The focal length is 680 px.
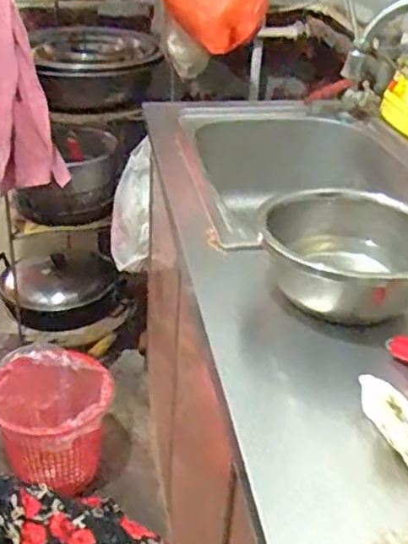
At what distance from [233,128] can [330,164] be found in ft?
0.663

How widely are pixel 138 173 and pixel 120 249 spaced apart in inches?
6.90

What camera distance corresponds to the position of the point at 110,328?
1.726 metres

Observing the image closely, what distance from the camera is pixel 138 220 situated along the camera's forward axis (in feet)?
4.828

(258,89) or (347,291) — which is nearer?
(347,291)

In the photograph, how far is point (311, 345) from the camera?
0.719 meters

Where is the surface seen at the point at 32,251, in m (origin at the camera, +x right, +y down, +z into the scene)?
(-0.464, -0.056, 1.807)

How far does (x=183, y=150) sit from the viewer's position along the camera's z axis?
1.047 meters

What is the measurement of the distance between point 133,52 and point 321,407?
1.077 meters

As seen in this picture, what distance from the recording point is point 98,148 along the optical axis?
1.616 meters

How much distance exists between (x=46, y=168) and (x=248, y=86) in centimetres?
69.9

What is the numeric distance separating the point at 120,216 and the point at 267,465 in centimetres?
87.6

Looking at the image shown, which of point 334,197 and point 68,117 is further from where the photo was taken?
point 68,117

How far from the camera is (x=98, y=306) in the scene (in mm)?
1739

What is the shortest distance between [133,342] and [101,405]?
0.429 m

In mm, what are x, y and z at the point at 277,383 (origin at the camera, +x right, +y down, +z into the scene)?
(79, 122, 749)

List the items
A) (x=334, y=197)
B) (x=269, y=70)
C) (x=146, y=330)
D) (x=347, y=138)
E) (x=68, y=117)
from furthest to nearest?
(x=269, y=70)
(x=146, y=330)
(x=68, y=117)
(x=347, y=138)
(x=334, y=197)

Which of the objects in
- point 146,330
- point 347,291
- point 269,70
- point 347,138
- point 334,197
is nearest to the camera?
point 347,291

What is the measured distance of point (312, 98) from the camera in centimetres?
127.1

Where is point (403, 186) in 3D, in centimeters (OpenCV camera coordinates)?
(37.1, -16.1, 130.1)

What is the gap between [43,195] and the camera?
153.6 centimetres

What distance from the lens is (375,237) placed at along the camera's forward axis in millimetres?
733
